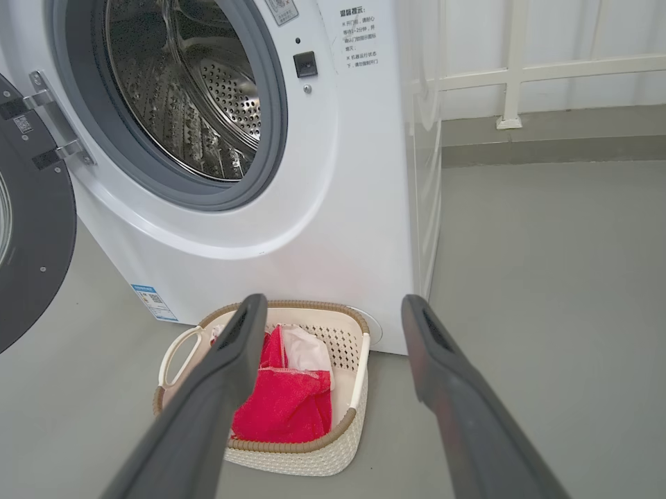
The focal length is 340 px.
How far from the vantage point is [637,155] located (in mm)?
798

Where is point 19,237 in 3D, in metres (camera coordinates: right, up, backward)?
(-0.406, 0.016, -0.418)

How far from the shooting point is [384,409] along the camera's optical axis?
486 millimetres

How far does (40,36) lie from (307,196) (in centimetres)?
37.8

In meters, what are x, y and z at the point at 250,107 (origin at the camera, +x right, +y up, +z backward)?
(-0.168, 0.289, -0.684)

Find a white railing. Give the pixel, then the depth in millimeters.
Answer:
(573, 69), 835 millimeters

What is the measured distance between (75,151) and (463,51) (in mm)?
912

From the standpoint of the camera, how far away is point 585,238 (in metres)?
0.65

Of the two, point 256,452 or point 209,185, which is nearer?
point 256,452

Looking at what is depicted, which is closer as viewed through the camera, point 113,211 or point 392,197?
point 392,197

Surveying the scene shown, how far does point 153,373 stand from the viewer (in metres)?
0.63

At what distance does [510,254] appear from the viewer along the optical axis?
664 millimetres

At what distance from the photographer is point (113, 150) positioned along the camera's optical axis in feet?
1.52

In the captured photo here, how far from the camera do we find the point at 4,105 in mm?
390

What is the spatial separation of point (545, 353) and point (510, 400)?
96 millimetres

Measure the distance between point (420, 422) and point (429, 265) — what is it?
236mm

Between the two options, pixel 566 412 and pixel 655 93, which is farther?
pixel 655 93

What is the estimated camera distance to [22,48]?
0.40 metres
